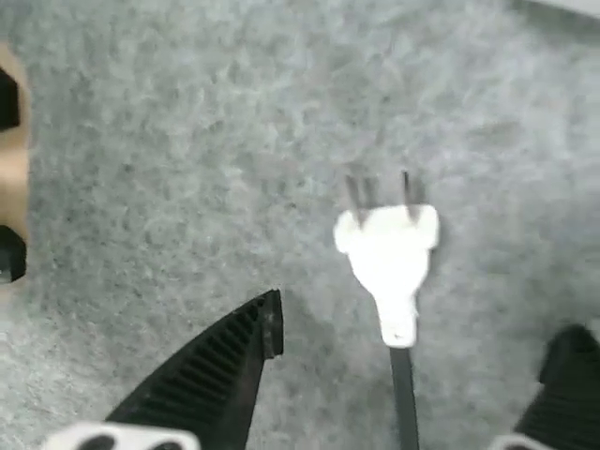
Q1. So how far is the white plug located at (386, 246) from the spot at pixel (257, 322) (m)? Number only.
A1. 0.040

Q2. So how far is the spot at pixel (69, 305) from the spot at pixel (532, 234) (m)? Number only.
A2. 0.147

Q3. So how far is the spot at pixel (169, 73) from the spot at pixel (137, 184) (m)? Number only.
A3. 0.034

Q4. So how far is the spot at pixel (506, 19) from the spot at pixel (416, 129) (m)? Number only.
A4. 0.029

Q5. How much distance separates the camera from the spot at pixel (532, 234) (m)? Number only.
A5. 0.106

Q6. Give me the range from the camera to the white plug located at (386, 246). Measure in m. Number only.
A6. 0.114

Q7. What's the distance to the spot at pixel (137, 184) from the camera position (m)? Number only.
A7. 0.122

